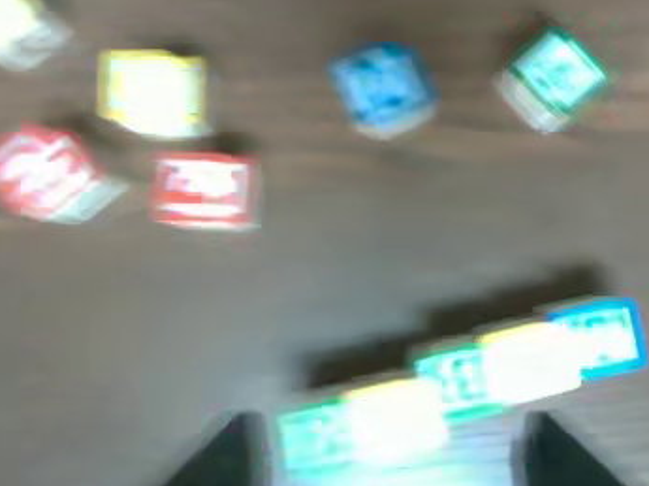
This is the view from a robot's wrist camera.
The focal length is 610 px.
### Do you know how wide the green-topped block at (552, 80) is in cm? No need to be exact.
4

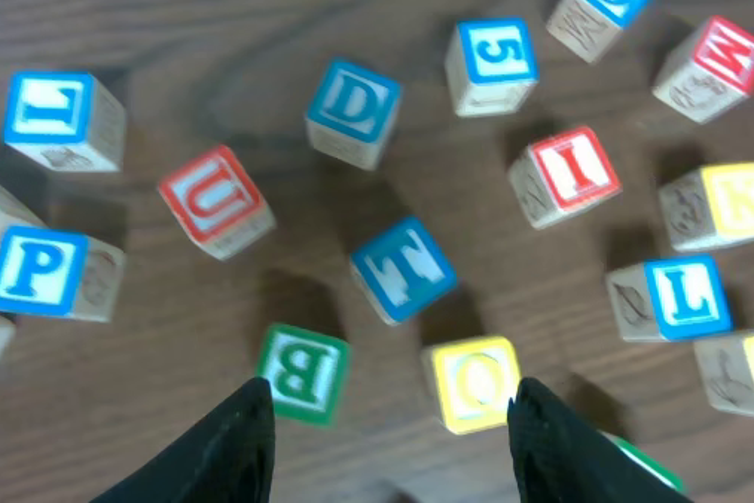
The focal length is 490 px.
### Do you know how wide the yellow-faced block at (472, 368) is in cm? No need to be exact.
3

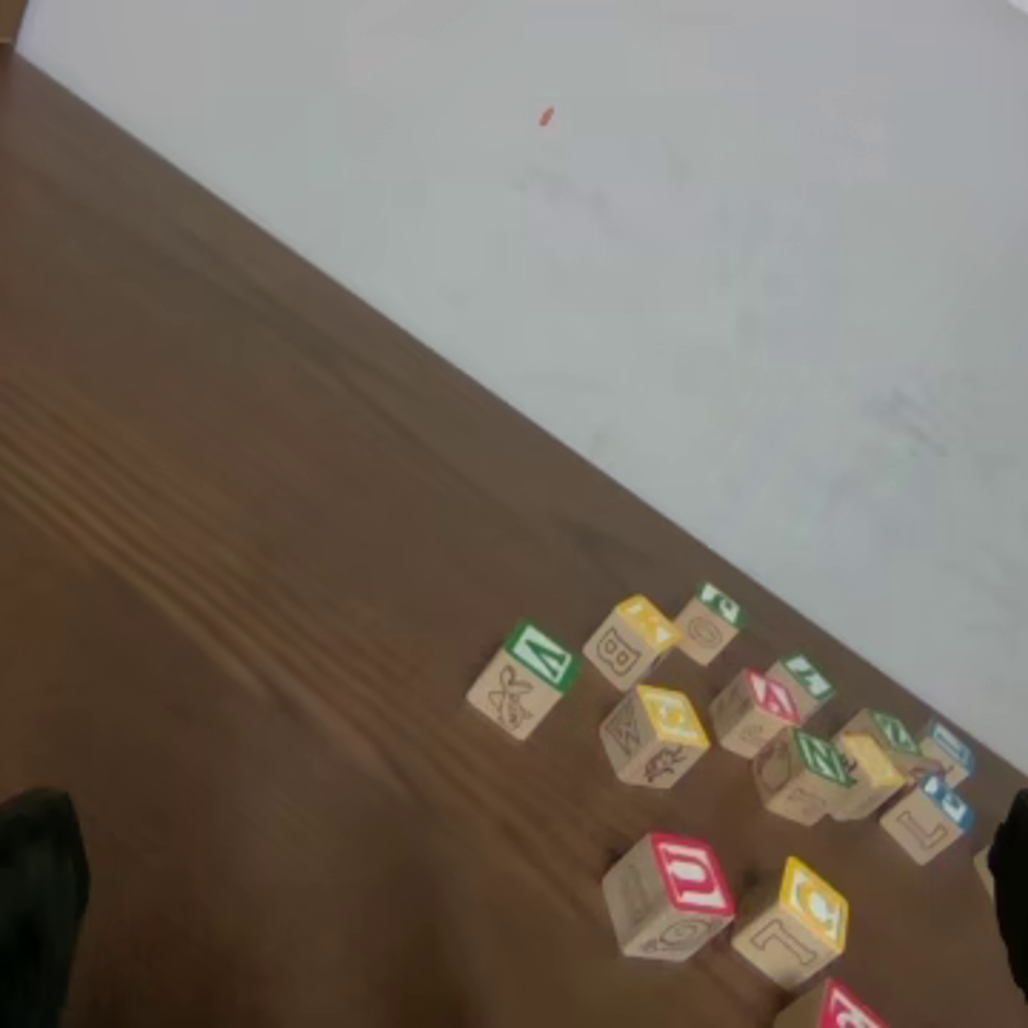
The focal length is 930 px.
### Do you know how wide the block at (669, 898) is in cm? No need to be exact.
4

